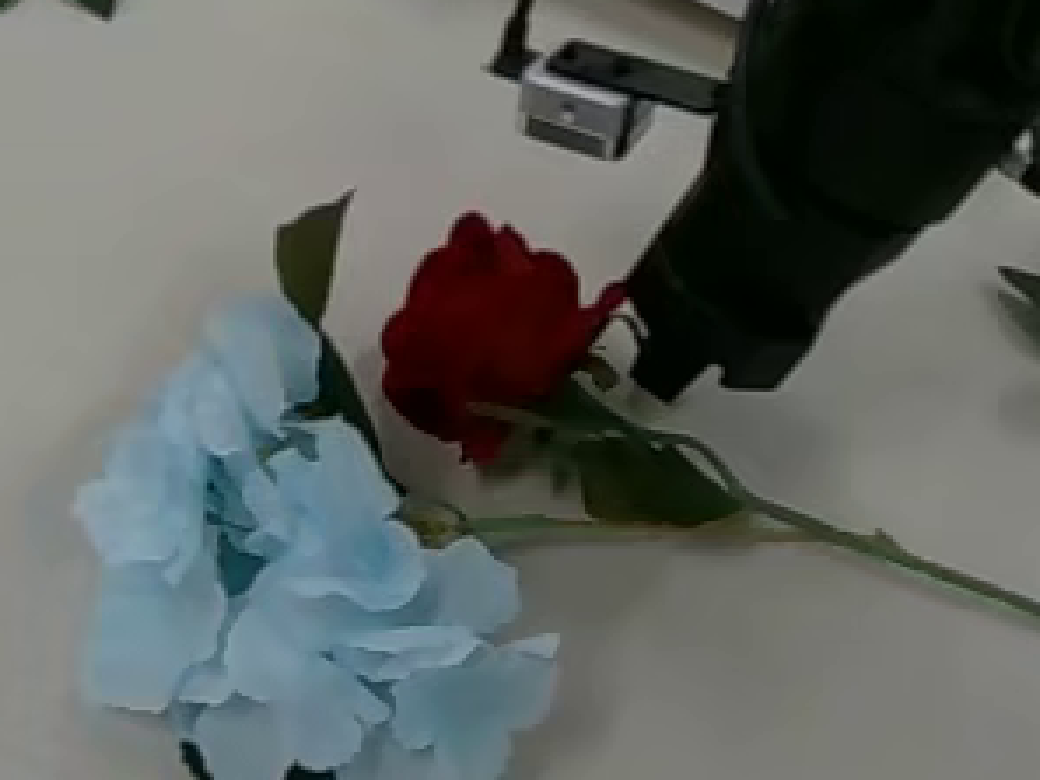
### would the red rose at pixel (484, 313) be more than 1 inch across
Yep

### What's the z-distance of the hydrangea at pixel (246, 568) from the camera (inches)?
Roughly 15.8 inches from the viewpoint.

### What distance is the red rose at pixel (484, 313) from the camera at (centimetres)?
Roughly 47.4 centimetres from the viewpoint.

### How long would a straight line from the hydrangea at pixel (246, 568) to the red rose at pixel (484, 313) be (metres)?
roughly 0.125 metres

